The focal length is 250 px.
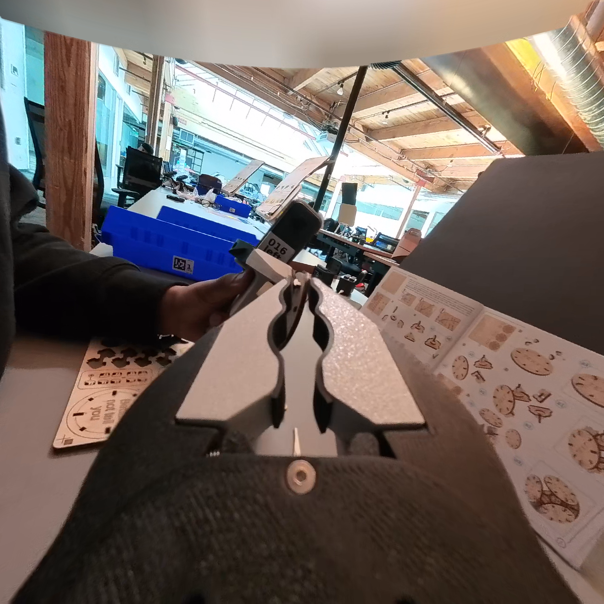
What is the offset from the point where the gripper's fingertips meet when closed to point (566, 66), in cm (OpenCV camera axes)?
(218.4, -193.3, 194.3)

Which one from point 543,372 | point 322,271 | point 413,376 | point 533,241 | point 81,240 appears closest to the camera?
point 413,376

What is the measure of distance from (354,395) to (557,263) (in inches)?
15.99

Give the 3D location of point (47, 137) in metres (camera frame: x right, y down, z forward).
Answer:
(-1.342, -0.865, 1.337)

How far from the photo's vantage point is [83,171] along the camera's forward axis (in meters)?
1.45

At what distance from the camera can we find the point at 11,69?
335.4 centimetres

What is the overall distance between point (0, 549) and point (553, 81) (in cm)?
442.0

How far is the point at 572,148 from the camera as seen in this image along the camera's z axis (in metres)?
3.31

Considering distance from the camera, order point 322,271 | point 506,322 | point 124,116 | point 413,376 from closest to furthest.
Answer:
point 413,376
point 506,322
point 322,271
point 124,116

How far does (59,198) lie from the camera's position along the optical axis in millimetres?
1450

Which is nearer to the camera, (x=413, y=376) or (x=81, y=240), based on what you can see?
(x=413, y=376)

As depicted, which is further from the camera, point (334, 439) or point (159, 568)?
point (334, 439)

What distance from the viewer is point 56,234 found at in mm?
1509

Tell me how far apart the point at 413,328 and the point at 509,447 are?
17.5 centimetres

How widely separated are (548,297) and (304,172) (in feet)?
4.21

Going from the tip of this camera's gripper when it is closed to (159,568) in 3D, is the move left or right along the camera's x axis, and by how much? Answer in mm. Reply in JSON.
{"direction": "left", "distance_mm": 22}

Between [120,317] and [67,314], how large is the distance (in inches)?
1.95

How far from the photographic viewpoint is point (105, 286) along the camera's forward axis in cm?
26.2

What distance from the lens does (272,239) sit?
0.30m

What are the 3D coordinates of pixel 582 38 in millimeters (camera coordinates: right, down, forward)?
(2179, -2045, 1967)

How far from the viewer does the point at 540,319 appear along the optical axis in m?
0.30

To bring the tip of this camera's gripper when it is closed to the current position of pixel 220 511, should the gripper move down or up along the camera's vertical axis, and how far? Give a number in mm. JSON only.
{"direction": "down", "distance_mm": 52}

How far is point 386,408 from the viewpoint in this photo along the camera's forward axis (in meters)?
0.07

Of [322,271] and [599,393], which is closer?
[599,393]

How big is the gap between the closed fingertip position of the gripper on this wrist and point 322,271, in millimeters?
666

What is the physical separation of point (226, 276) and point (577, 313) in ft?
1.27

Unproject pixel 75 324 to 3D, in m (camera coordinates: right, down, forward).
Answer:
(-0.234, 0.023, 0.262)
